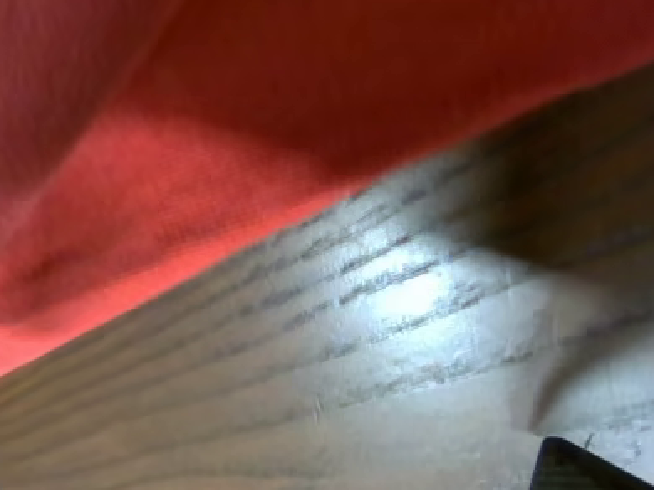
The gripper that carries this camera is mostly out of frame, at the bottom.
In the tool frame, the up-or-down offset from the tool line to the cloth near (17, 146) is 54 millimeters up.
Along where the gripper points, the separation between its tips and the cloth near (17, 146) is 22 millimeters.
I need to move sideways to line up with the cloth near (17, 146), and the move is 41 millimeters to the left.
